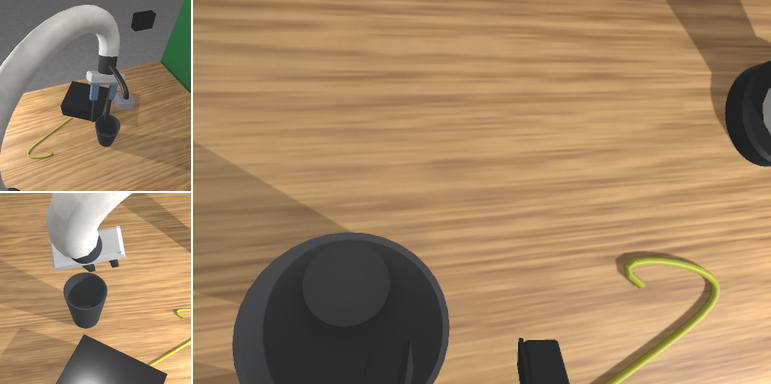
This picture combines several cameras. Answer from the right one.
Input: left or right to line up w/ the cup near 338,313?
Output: left
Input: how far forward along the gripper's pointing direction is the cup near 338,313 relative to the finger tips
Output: 12.9 cm
